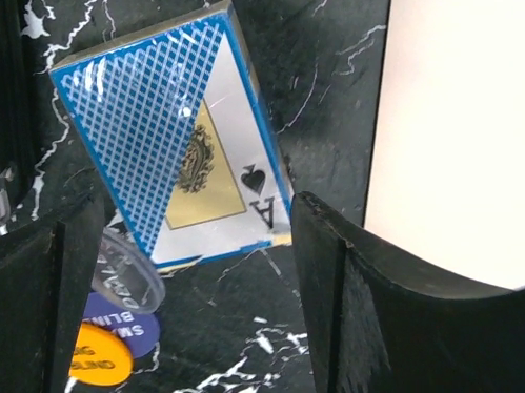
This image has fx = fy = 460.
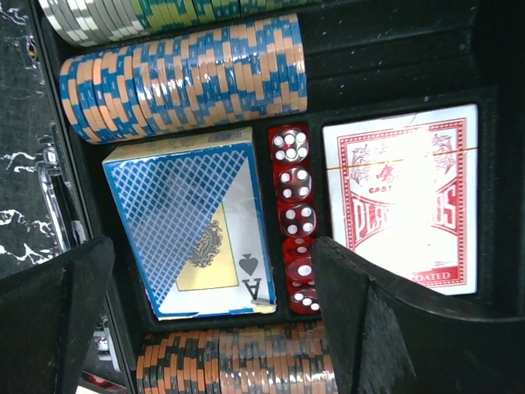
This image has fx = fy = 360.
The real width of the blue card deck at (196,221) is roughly 6.4 centimetres.
